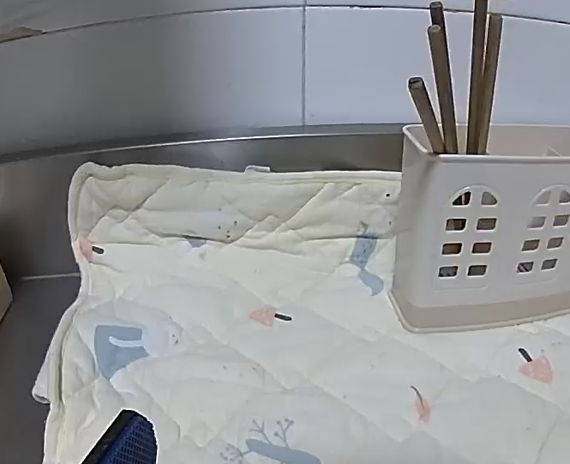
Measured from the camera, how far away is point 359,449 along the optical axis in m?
0.29

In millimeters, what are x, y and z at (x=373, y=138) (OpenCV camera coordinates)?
(75, -82, 451)

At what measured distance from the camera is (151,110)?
456mm

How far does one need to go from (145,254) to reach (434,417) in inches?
10.89

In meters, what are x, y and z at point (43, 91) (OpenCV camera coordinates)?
(-0.225, -0.130, 0.439)

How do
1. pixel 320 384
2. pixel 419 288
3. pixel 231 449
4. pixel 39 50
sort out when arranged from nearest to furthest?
pixel 231 449 → pixel 320 384 → pixel 419 288 → pixel 39 50

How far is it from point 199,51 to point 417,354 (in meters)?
0.30

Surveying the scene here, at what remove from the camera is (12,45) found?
414 mm

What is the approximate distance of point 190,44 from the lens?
43.1 cm

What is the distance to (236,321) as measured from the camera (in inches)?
15.83

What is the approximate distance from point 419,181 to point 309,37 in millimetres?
180

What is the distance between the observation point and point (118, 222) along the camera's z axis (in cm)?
44.9

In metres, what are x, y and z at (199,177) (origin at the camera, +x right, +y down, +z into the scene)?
(-0.072, -0.046, 0.436)

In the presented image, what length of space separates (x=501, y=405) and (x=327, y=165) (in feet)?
0.82

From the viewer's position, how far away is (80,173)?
0.42 m

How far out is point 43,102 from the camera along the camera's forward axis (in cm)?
44.4

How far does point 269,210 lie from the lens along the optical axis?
44.7cm

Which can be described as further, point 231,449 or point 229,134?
point 229,134

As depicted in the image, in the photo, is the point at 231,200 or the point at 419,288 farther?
the point at 231,200

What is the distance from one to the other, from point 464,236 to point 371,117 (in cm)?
17.0

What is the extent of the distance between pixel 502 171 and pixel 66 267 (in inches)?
15.70

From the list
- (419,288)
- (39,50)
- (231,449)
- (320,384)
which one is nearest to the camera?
(231,449)
